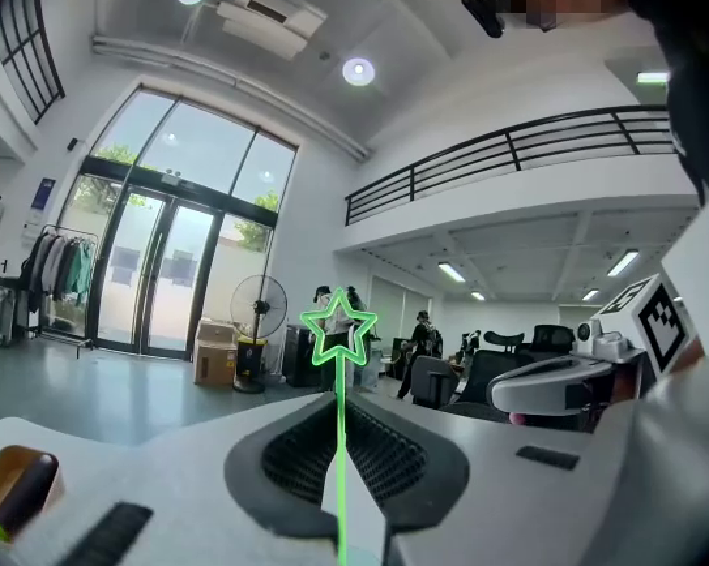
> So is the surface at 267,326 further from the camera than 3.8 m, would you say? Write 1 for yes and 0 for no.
0
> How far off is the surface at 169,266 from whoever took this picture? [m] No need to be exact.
2.2 m
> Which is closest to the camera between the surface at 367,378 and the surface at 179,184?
the surface at 179,184
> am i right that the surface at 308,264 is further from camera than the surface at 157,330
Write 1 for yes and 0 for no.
1
